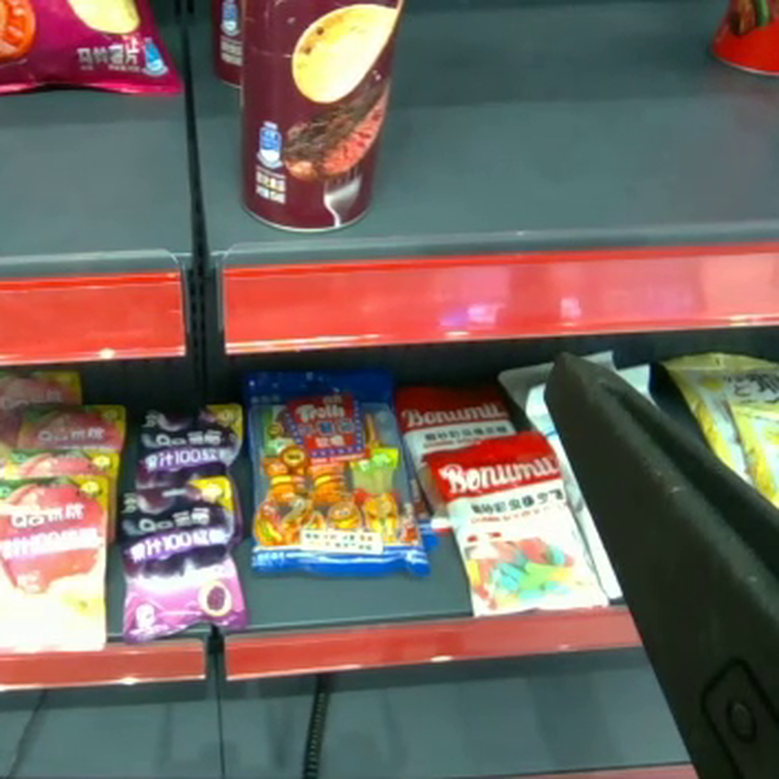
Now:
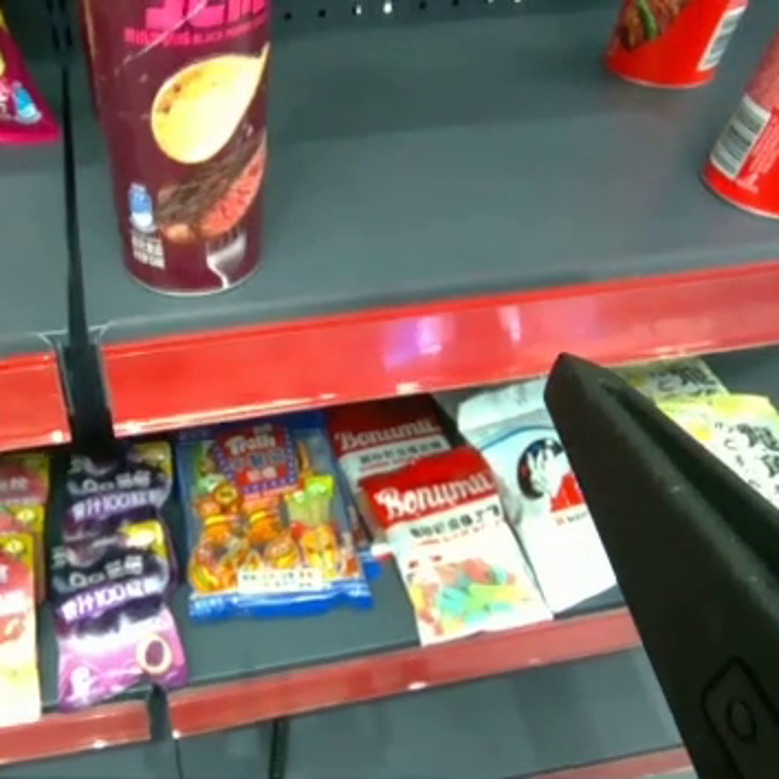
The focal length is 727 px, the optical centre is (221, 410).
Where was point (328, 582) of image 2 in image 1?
[388, 547]
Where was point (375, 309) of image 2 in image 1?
[476, 254]
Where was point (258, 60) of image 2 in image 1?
[394, 11]
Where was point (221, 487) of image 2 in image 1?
[289, 450]
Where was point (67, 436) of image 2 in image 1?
[182, 351]
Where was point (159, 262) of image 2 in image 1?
[280, 198]
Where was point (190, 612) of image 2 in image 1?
[252, 563]
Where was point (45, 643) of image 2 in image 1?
[113, 579]
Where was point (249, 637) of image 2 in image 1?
[308, 591]
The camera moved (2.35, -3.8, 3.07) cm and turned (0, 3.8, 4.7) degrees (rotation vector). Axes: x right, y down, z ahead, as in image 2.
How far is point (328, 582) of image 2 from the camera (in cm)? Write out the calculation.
Match in image 1: (388, 547)
Lens distortion: small
With the camera's turn undone = (388, 547) rotated by (0, -3.8, -4.7) degrees = (348, 533)
Disparity in y = 533 - 582 = -49 px
Pixels from centre = 533 - 410 = 123 px
Depth = (focal length * move down - pixels from centre * move ahead) / disparity = (727 * (-3.8) - 123 * 3.07) / (-49) = (-2762.6 - 377.61) / (-49) = -3140.21 / (-49) = 64.1 cm
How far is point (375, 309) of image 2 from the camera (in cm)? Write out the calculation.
Match in image 1: (476, 254)
Lens distortion: small
With the camera's turn undone = (476, 254) rotated by (0, -3.8, -4.7) degrees = (410, 239)
Disparity in y = 239 - 309 = -70 px
Pixels from centre = 239 - 410 = -171 px
Depth = (focal length * move down - pixels from centre * move ahead) / disparity = (727 * (-3.8) - (-171) * 3.07) / (-70) = (-2762.6 - (-524.97)) / (-70) = -2237.63 / (-70) = 32.0 cm
